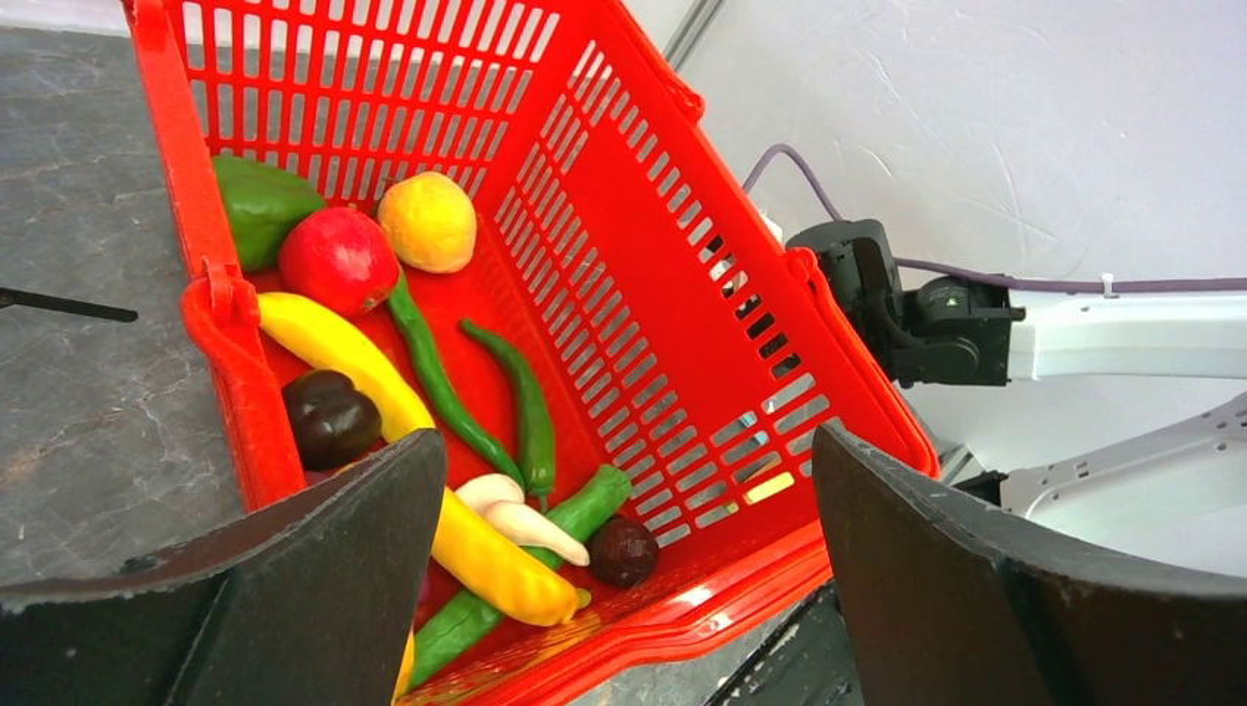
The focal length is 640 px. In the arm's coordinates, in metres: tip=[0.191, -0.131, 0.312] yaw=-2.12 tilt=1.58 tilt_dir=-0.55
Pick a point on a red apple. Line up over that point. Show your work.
Red apple: pixel (336, 258)
Where the gripper would land: (369, 693)
Error right in the picture ≈ -0.095 m
Error up in the picture ≈ 0.243 m
Picture right, in the arm's axes = (cos(yaw), sin(yaw)) = (cos(-2.12), sin(-2.12)) = (-0.522, -0.853)
Picture up, in the arm's axes = (-sin(yaw), cos(yaw)) = (0.853, -0.522)
Move = error right × picture right + error up × picture up = -0.095 × (-0.522, -0.853) + 0.243 × (0.853, -0.522) = (0.257, -0.046) m
Target = tip + move = (0.191, -0.131) + (0.257, -0.046) = (0.448, -0.177) m
Length of the move = √(0.257² + (-0.046)²) = 0.261 m
Lined up before the move (within 0.02 m)? 0.261 ≥ 0.02, so no
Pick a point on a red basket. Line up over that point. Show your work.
Red basket: pixel (681, 331)
Where the gripper would land: (369, 693)
Error right in the picture ≈ 0.135 m
Error up in the picture ≈ 0.221 m
Picture right, in the arm's axes = (cos(yaw), sin(yaw)) = (cos(-2.12), sin(-2.12)) = (-0.522, -0.853)
Picture up, in the arm's axes = (-sin(yaw), cos(yaw)) = (0.853, -0.522)
Move = error right × picture right + error up × picture up = 0.135 × (-0.522, -0.853) + 0.221 × (0.853, -0.522) = (0.118, -0.231) m
Target = tip + move = (0.191, -0.131) + (0.118, -0.231) = (0.309, -0.362) m
Length of the move = √(0.118² + (-0.231)²) = 0.259 m
Lined up before the move (within 0.02 m)? 0.259 ≥ 0.02, so no
